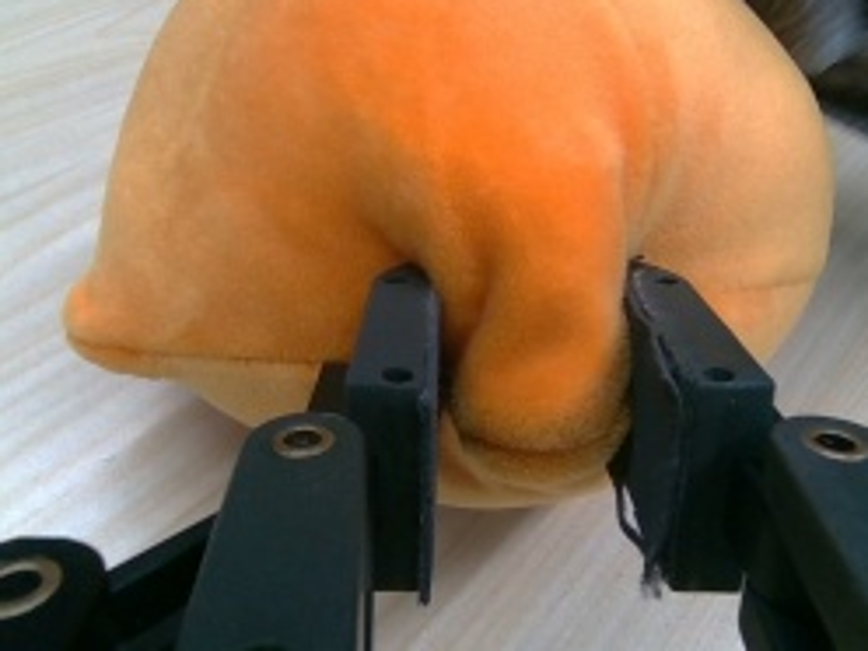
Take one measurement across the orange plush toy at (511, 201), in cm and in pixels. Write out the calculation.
True size ≈ 11.9 cm
Edges: (147, 57), (797, 315)
Apparent size = √((797 − 147)² + (315 − 57)²) = 699 px
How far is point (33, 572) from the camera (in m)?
0.060
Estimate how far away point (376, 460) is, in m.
0.077
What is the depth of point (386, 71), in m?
0.091
